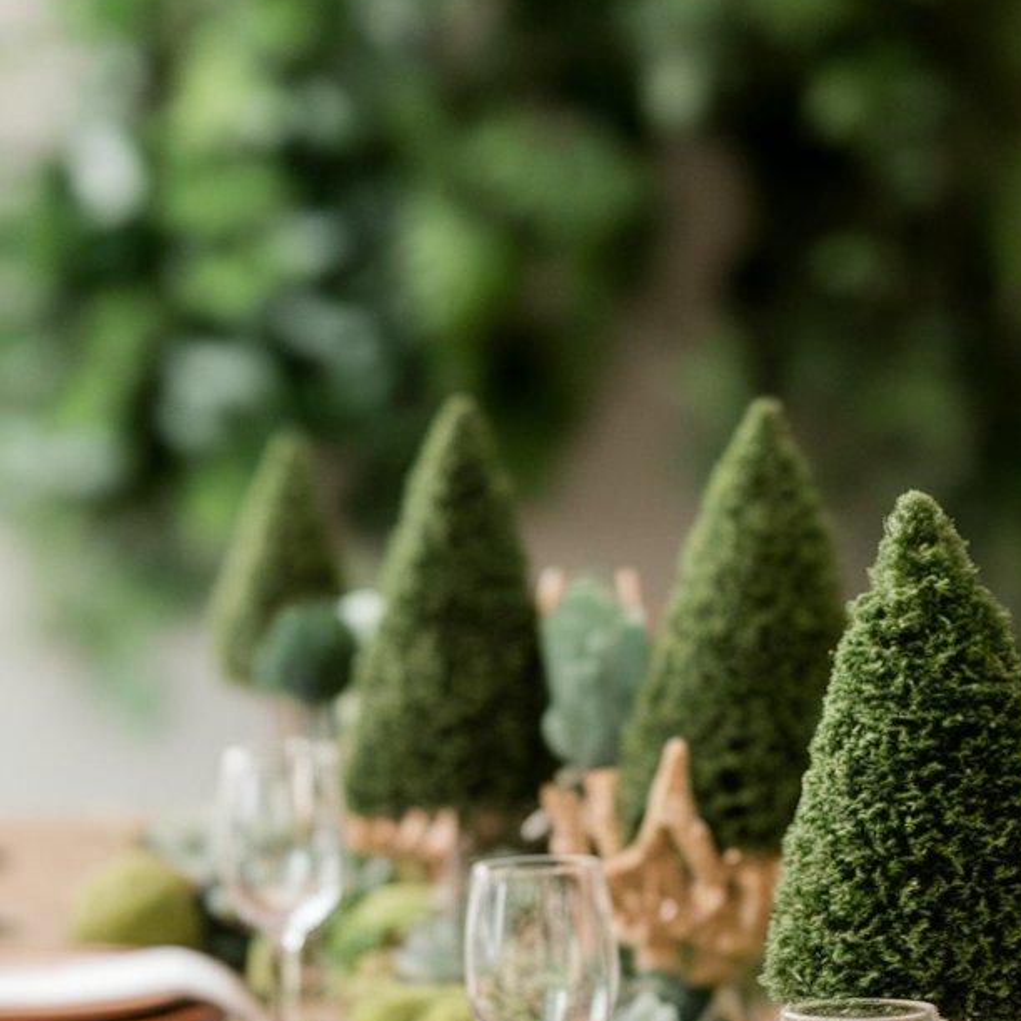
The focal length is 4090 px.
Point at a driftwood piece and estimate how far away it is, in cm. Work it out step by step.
Pixel: (671, 875)
Opposite edges: (584, 779), (749, 961)
Size in pixels = √((749 − 584)² + (961 − 779)²) = 246 px
True size ≈ 13.8 cm
Depth = focal length × true size / size in pixels = 4090 × 13.8 / 246 = 229.4 cm
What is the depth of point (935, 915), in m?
1.685
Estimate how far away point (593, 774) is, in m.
2.421
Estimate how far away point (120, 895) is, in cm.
284.6
